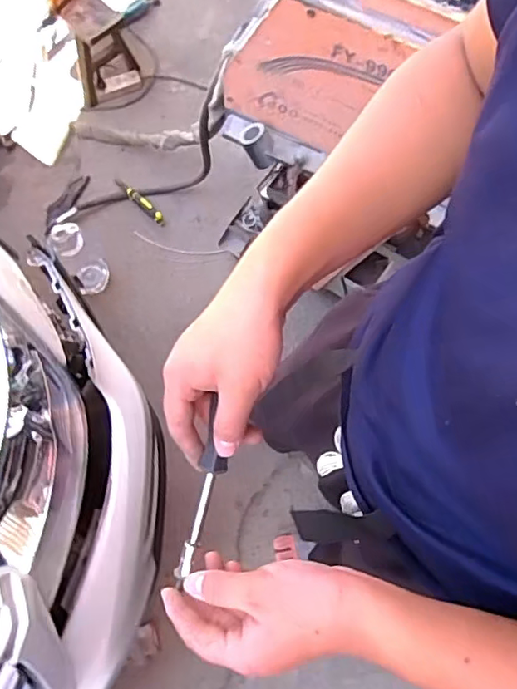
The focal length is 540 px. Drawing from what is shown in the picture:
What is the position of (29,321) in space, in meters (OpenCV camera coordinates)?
(-0.324, -0.033, 0.771)

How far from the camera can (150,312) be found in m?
1.513

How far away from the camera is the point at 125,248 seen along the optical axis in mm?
1575

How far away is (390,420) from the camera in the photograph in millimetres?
399

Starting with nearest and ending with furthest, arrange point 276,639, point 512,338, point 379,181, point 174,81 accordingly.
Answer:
1. point 512,338
2. point 276,639
3. point 379,181
4. point 174,81

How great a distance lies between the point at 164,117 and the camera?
177.5 cm

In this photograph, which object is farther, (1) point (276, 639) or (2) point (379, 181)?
(2) point (379, 181)

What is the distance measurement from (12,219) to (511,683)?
1614 millimetres

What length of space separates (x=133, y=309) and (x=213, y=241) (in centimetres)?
31.1

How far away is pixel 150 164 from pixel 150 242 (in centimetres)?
25.9

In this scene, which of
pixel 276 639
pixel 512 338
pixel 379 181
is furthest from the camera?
pixel 379 181

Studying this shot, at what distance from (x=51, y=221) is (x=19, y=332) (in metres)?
0.956

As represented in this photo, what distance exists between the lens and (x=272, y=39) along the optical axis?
2.682 ft

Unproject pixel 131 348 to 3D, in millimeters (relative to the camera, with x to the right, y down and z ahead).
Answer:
(-334, 11, 1437)

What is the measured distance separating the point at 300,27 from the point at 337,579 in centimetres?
73.2

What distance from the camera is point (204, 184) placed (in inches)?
63.70

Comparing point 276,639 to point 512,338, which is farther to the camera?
point 276,639

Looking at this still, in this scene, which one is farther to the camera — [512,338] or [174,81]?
[174,81]

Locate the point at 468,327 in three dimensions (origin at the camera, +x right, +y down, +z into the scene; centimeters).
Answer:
(10.7, -0.8, 27.7)

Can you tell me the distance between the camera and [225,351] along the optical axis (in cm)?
36.4

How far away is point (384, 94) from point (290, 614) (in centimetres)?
36.6

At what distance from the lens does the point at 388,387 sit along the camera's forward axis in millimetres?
401

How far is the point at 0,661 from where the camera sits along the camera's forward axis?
1.825 ft
